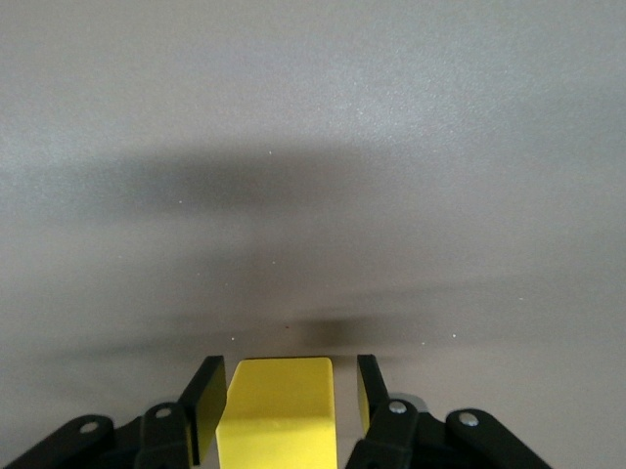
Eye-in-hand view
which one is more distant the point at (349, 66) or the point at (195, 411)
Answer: point at (349, 66)
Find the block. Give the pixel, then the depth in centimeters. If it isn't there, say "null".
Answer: (277, 410), 15.8 centimeters
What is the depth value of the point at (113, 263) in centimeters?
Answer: 18.9
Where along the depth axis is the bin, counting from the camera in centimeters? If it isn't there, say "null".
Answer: null
